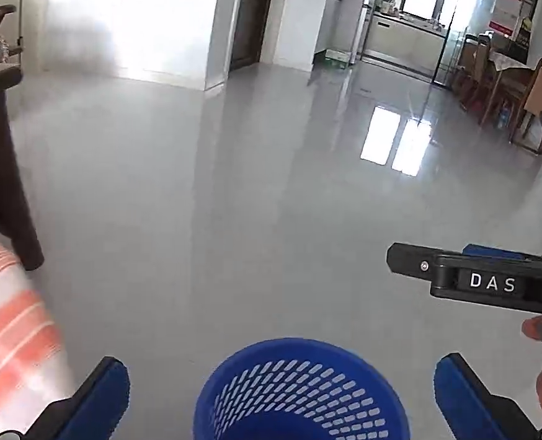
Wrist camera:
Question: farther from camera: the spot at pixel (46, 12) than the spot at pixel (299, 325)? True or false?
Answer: true

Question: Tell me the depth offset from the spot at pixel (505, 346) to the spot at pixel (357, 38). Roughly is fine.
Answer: 10 feet

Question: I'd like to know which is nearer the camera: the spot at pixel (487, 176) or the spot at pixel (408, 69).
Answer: the spot at pixel (487, 176)

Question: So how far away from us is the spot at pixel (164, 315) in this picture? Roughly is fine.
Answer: 3 feet

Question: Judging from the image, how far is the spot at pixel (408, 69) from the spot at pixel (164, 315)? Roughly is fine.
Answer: 16 feet

